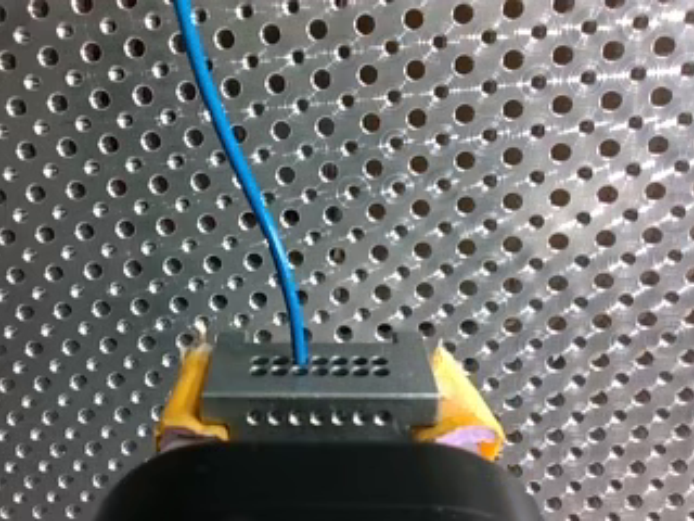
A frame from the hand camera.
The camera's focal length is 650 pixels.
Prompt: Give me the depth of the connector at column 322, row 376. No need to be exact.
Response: Roughly 12 cm.

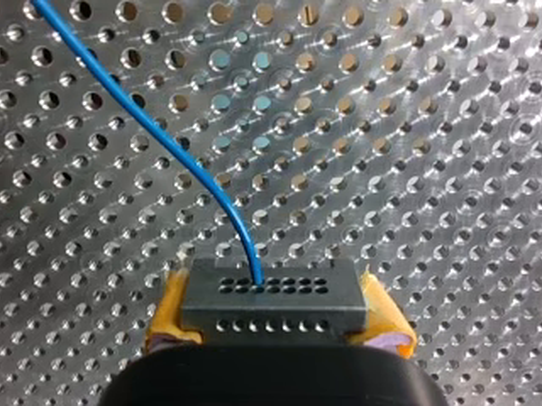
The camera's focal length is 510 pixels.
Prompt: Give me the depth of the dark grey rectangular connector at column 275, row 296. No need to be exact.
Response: Roughly 12 cm.

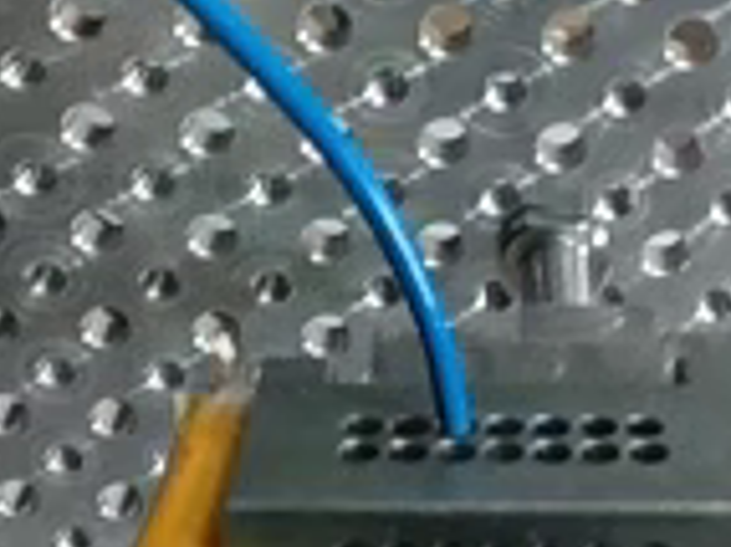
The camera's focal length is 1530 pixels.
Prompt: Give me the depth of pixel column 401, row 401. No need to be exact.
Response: Roughly 13 cm.

